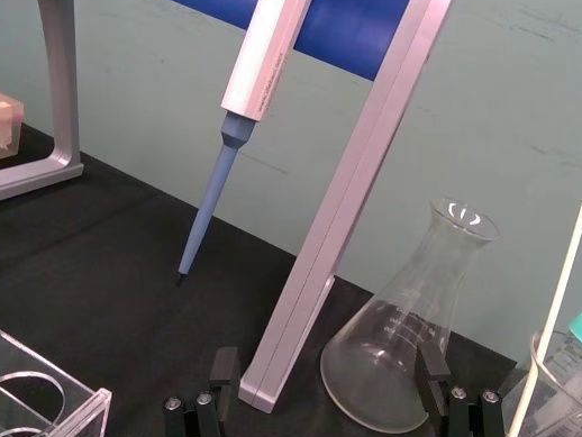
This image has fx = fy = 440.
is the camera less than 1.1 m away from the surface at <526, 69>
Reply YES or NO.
YES
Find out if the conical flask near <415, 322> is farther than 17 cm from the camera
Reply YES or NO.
YES
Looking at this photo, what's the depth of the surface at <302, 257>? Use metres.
Approximately 0.257 m
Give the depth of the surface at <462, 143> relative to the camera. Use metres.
Approximately 0.601 m
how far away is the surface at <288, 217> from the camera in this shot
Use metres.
Approximately 0.734 m
